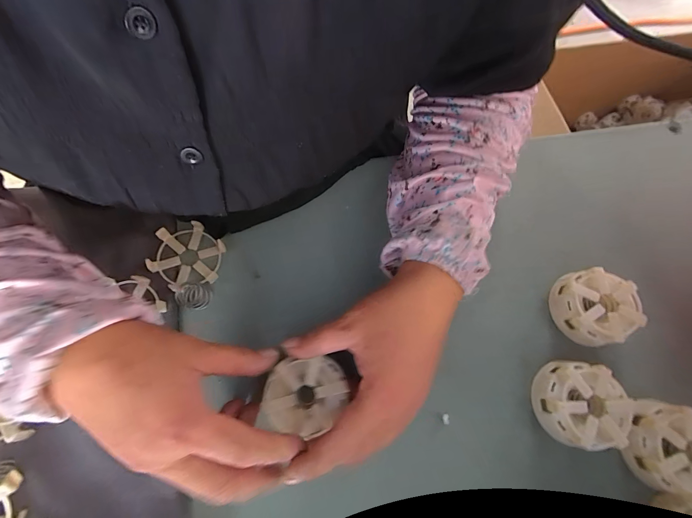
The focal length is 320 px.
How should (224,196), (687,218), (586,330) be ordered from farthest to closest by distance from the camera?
(687,218) → (586,330) → (224,196)

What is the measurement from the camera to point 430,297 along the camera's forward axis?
0.225m

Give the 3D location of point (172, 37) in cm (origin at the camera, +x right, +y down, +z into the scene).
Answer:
(-8.3, -10.6, 15.3)

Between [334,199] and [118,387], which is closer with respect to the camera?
[118,387]

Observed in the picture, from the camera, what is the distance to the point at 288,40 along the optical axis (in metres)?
0.158

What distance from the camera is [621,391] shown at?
25.8 centimetres

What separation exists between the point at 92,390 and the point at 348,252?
212mm

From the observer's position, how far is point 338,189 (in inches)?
12.93

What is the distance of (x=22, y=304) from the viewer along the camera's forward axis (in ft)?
0.588

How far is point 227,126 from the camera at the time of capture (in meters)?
0.181

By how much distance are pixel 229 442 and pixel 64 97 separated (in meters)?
0.206

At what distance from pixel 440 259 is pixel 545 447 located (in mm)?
198

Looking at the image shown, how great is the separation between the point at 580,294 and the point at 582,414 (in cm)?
9.9

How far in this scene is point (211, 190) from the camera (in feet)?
0.698

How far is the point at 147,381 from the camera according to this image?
0.179 meters

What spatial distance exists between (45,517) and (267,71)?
1.129 feet

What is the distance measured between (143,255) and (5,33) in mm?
185

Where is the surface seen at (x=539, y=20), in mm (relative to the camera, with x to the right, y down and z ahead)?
(112, -138, 185)

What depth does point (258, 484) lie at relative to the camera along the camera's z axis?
217 mm

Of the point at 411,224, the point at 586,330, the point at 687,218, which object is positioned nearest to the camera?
the point at 411,224

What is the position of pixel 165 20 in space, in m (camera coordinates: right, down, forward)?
(-0.083, -0.110, 0.148)

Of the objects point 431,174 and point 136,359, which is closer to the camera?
point 136,359

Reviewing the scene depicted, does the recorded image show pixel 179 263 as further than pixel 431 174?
Yes
